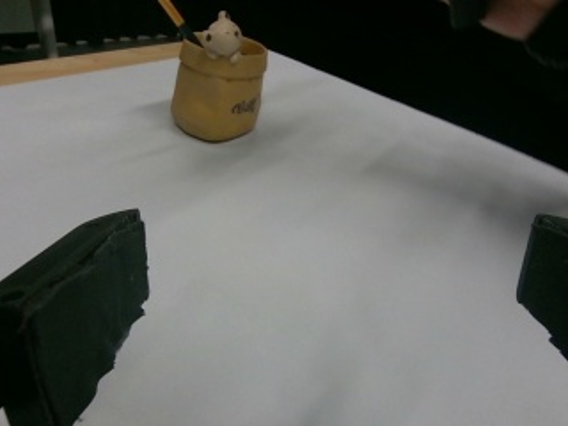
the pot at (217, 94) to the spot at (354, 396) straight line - 254 millimetres.
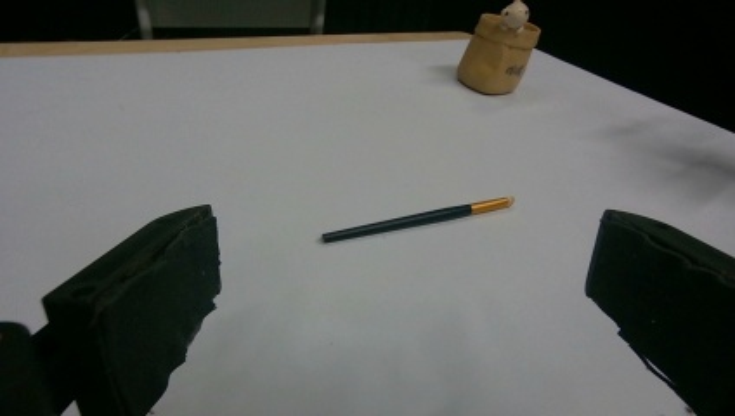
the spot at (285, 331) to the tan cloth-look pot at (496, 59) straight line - 398 millimetres.
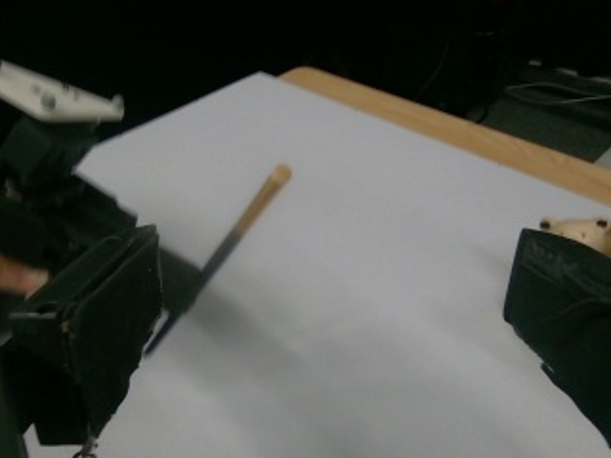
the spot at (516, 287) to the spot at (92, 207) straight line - 234 millimetres.
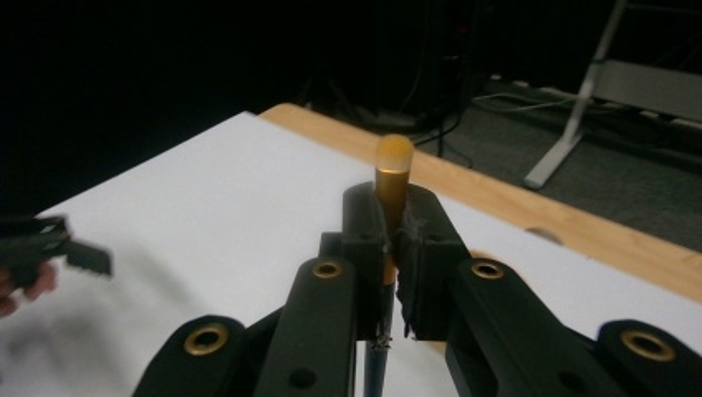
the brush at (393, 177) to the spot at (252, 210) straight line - 408 millimetres.
